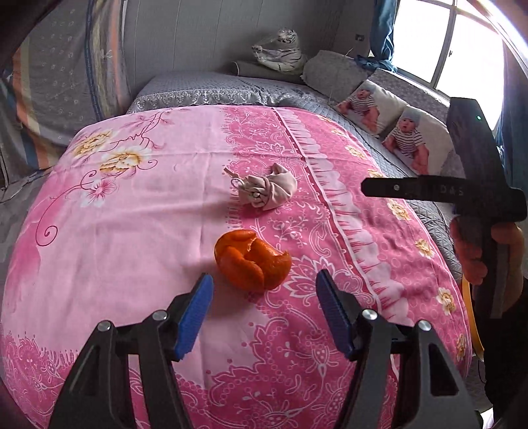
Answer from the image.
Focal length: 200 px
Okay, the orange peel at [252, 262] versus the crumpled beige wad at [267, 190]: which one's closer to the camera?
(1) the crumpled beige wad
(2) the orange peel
2

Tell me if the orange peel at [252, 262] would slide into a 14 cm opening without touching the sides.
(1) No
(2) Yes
2

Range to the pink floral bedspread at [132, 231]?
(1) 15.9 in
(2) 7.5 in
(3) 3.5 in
2

